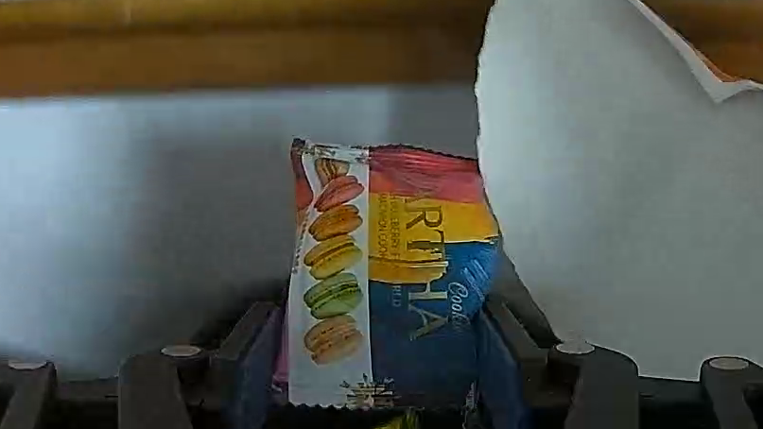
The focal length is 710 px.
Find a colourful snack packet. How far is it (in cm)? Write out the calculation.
Location: (394, 259)
Endpoints: (292, 272), (490, 283)
Size in the image = √((490 - 292)² + (283 - 272)²) = 198 px
Actual size ≈ 4.4 cm
Depth = focal length · actual size / size in the image = 710 · 4.4 / 198 = 15.8 cm
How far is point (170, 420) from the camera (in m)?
0.079
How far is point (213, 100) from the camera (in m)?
0.315
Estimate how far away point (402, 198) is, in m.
0.174
